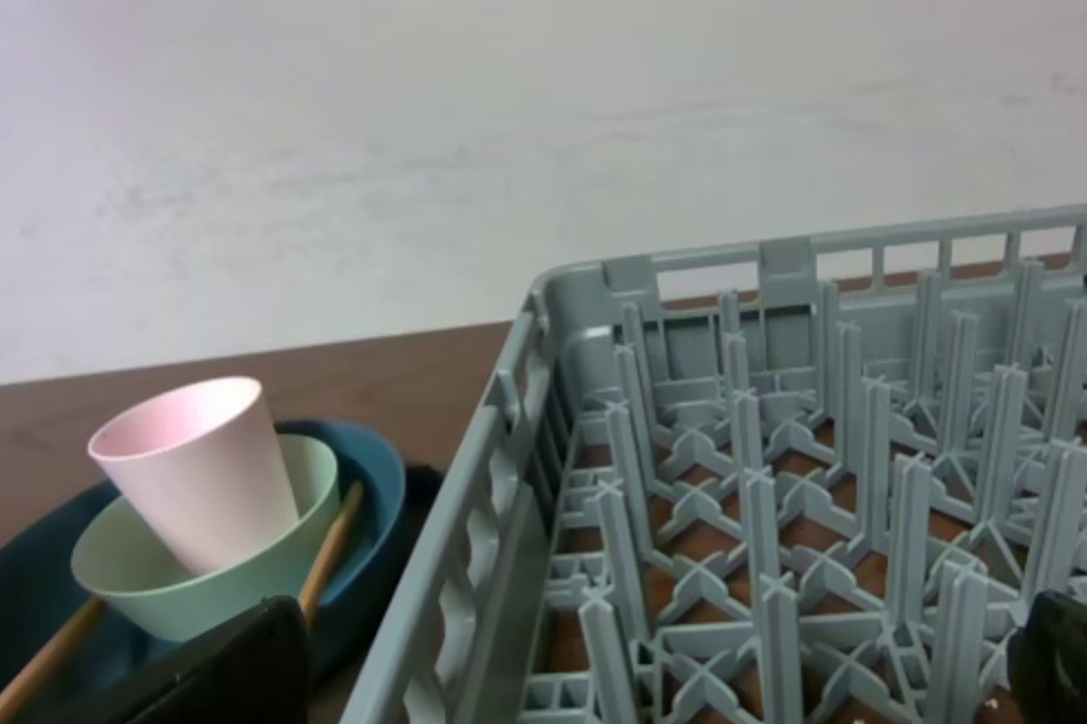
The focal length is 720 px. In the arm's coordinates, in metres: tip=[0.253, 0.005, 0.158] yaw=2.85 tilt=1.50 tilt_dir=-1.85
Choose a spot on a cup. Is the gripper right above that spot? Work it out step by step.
Cup: at (187, 454)
Where the gripper would land: below the picture
Offset right in the picture ≈ -0.219 m
Offset up in the picture ≈ 0.193 m
Picture right, in the arm's axes = (cos(yaw), sin(yaw)) = (cos(2.85), sin(2.85)) = (-0.958, 0.287)
Picture up, in the arm's axes = (-sin(yaw), cos(yaw)) = (-0.287, -0.958)
Move = offset right × picture right + offset up × picture up = -0.219 × (-0.958, 0.287) + 0.193 × (-0.287, -0.958) = (0.154, -0.248) m
New position = tip + move = (0.253, 0.005) + (0.154, -0.248) = (0.407, -0.243) m
Distance to move = √(0.154² + (-0.248)²) = 0.292 m
Lined up (within 0.02 m)? 0.292 ≥ 0.02, so no
